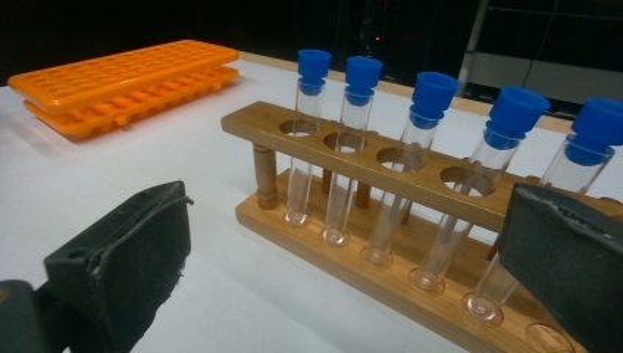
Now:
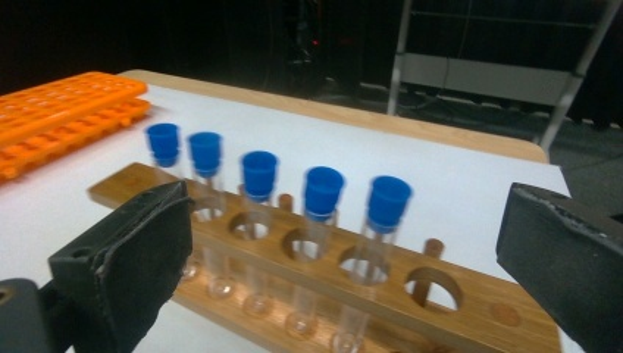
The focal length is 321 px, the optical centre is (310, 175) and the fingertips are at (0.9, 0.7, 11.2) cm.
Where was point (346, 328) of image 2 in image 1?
[480, 292]
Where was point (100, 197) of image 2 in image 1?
[235, 127]
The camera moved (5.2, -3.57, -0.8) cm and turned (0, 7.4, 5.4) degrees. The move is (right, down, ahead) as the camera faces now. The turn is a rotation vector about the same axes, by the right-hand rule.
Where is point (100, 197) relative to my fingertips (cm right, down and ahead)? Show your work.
Match in image 1: (235, 127)
Lens distortion: small
Corrected for the turn = (235, 127) rotated by (0, -7.4, -5.4) degrees = (185, 135)
Disparity in x = 185 - 100 = 85 px
Pixels from centre = 185 - 310 = -125 px
Depth = (focal length × move right - pixels from centre × move ahead) / disparity = (321 × 5.2 - (-125) × (-0.8)) / 85 = (1669.2 - 100) / 85 = 1569.2 / 85 = 18.5 cm
Right of the camera ≈ -12.3 cm
Down from the camera ≈ 1.3 cm
From the fingertips = (right, down, depth) - fingertips = (-12.3, 1.3, 18.5) - (0.9, 0.7, 11.2) = (-13.2, 0.6, 7.3) cm
Between the fingers? no
